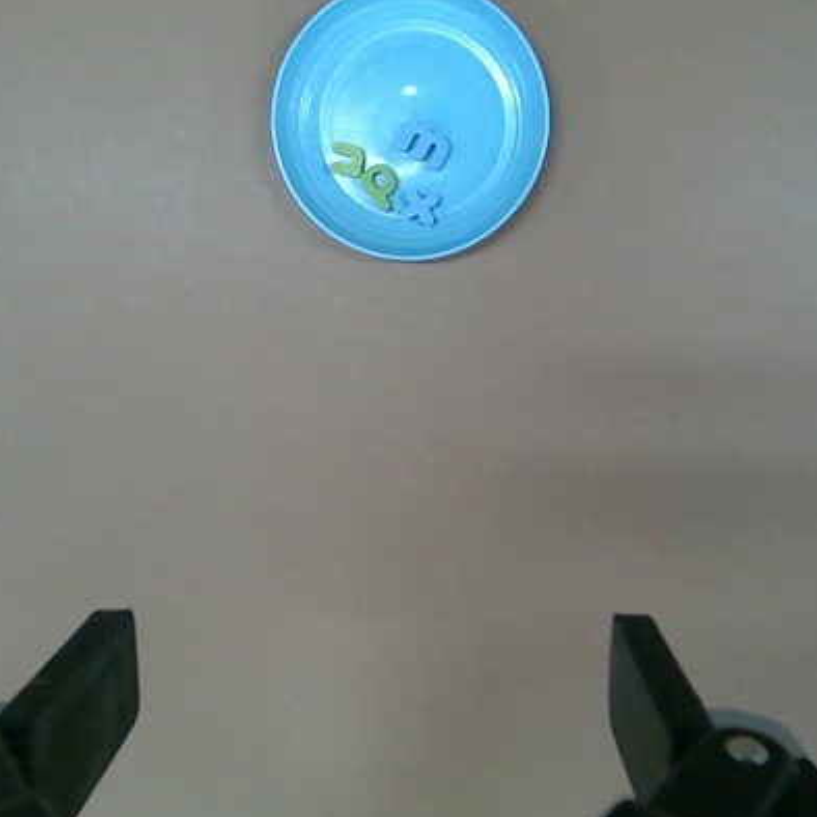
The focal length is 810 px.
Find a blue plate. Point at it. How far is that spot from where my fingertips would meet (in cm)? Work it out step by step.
Where the fingertips would meet: pixel (372, 659), depth ≈ 16.4 cm
Blue plate: pixel (409, 92), depth ≈ 58.9 cm
Forward = object depth - fingertip depth = 58.9 - 16.4 = 42.5 cm
Right of the fingertips ≈ 0.0 cm
Down from the fingertips ≈ -25.5 cm
Straight-line distance = √(forward² + right² + down²) = √(42.5² + 0.0² + (-25.5)²) = 49.6 cm
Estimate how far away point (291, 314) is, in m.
0.613
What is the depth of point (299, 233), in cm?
60.7
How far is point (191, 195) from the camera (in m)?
0.605
